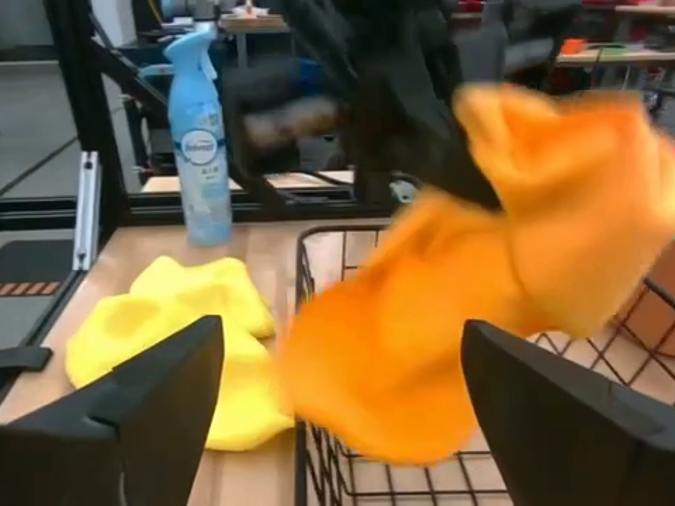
Depth of the spot at (393, 100) minus depth of the spot at (539, 419)? Use a full sentence. In this image, the spot at (393, 100) is behind the spot at (539, 419) by roughly 10.7 centimeters.
Which of these is closer to the viewer: the spot at (636, 252) or the spot at (317, 189)? Use a full sentence. Out of the spot at (636, 252) and the spot at (317, 189), closest to the camera is the spot at (636, 252).
Is the spot at (672, 47) in front of the spot at (436, 28), as seen from the camera? no
Range to the spot at (439, 35)? Use a full sentence. The spot at (439, 35) lies at roughly 19.4 centimeters from the camera.
